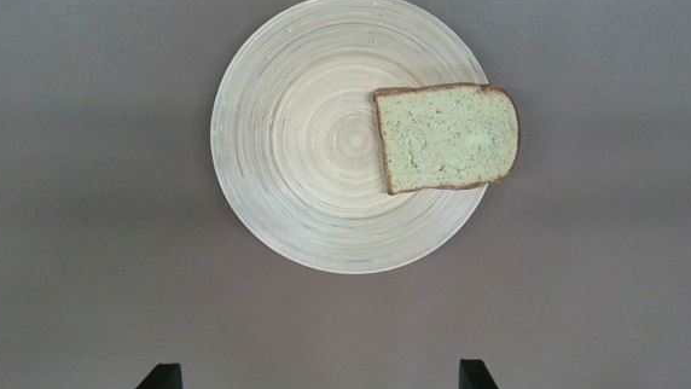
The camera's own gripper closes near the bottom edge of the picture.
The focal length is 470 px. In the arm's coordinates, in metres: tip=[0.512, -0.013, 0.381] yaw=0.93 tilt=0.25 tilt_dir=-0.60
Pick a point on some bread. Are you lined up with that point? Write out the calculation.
Bread: at (448, 135)
Where the gripper would land: (339, 136)
Offset right in the picture ≈ 0.115 m
Offset up in the picture ≈ 0.007 m
Picture right, in the arm's axes = (cos(yaw), sin(yaw)) = (cos(0.93), sin(0.93)) = (0.598, 0.802)
Picture up, in the arm's axes = (-sin(yaw), cos(yaw)) = (-0.802, 0.598)
Move = offset right × picture right + offset up × picture up = 0.115 × (0.598, 0.802) + 0.007 × (-0.802, 0.598) = (0.063, 0.096) m
New position = tip + move = (0.512, -0.013) + (0.063, 0.096) = (0.575, 0.083) m
Distance to move = √(0.063² + 0.096²) = 0.115 m
Lined up (within 0.02 m)? 0.115 ≥ 0.02, so no
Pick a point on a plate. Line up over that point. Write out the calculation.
Plate: at (314, 140)
Where the gripper would land: (339, 136)
Offset right in the picture ≈ -0.027 m
Offset up in the picture ≈ -0.004 m
Picture right, in the arm's axes = (cos(yaw), sin(yaw)) = (cos(0.93), sin(0.93)) = (0.598, 0.802)
Picture up, in the arm's axes = (-sin(yaw), cos(yaw)) = (-0.802, 0.598)
Move = offset right × picture right + offset up × picture up = -0.027 × (0.598, 0.802) + (-0.004) × (-0.802, 0.598) = (-0.013, -0.024) m
New position = tip + move = (0.512, -0.013) + (-0.013, -0.024) = (0.499, -0.037) m
Distance to move = √((-0.013)² + (-0.024)²) = 0.027 m
Already lined up (within 0.02 m)? 0.027 ≥ 0.02, so no
